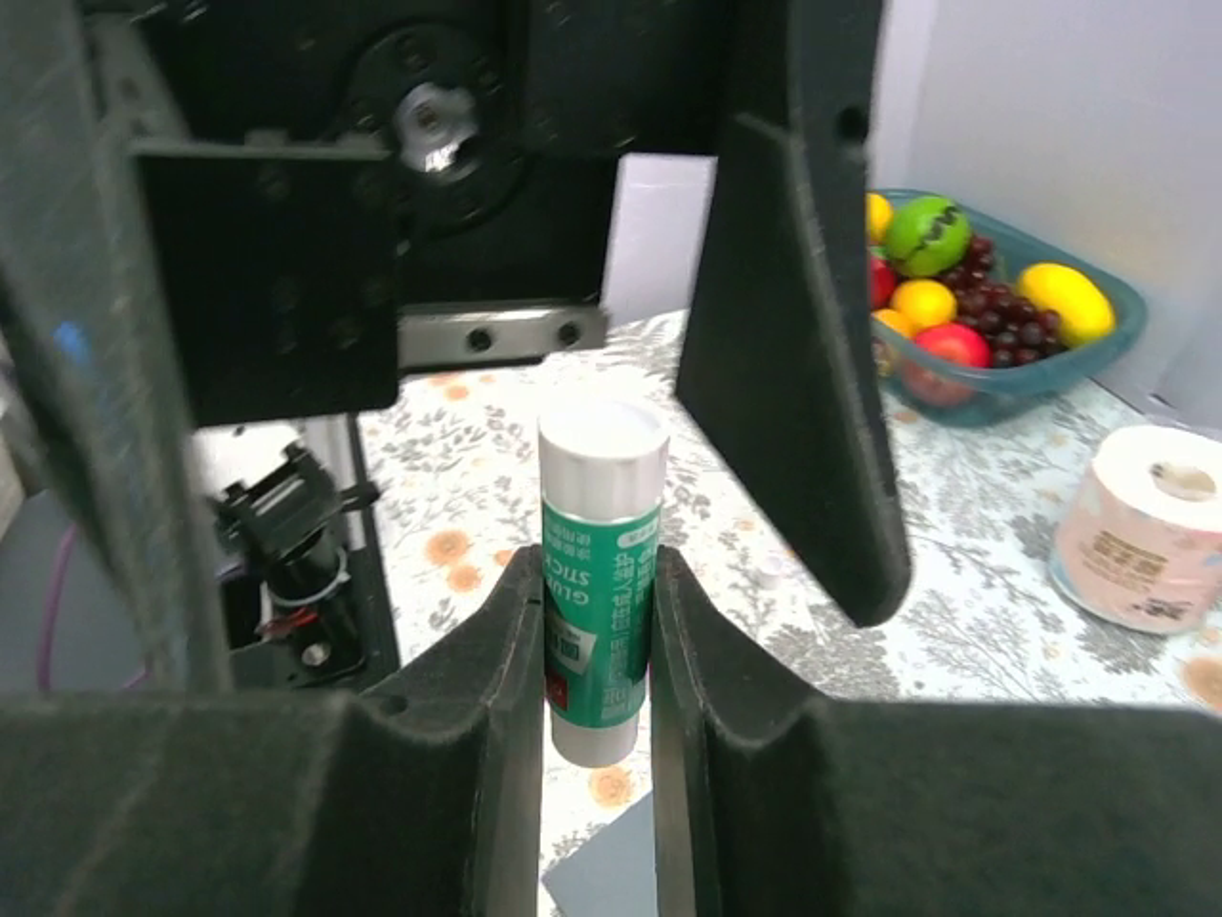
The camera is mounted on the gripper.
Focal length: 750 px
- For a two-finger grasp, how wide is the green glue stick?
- ~1.7 centimeters
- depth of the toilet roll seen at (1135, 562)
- ~49.8 centimeters
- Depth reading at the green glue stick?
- ~10.7 centimeters
